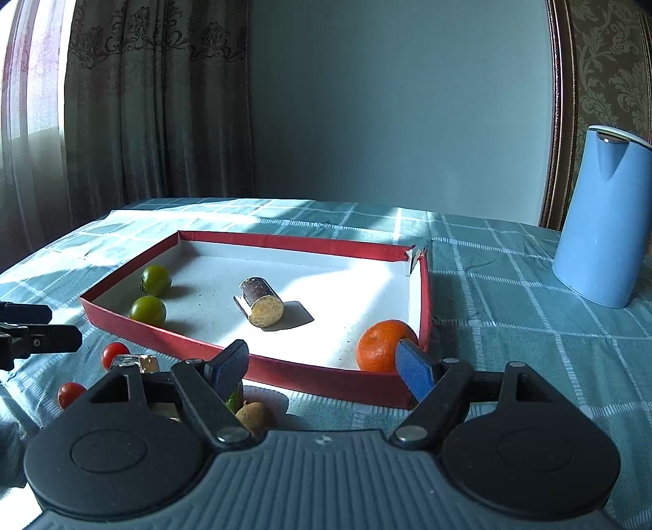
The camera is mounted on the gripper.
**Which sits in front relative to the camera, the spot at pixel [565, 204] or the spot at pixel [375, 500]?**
spot at pixel [375, 500]

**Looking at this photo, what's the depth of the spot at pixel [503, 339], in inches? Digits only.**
9.5

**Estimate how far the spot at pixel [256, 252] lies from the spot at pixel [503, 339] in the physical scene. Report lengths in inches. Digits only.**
11.8

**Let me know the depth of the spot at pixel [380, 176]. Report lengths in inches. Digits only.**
44.2

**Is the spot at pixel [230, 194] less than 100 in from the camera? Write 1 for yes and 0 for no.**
1

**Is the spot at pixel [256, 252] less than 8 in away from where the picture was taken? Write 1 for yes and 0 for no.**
0

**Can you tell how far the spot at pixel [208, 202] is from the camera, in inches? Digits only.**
25.7

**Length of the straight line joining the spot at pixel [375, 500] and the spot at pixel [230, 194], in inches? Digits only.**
53.6

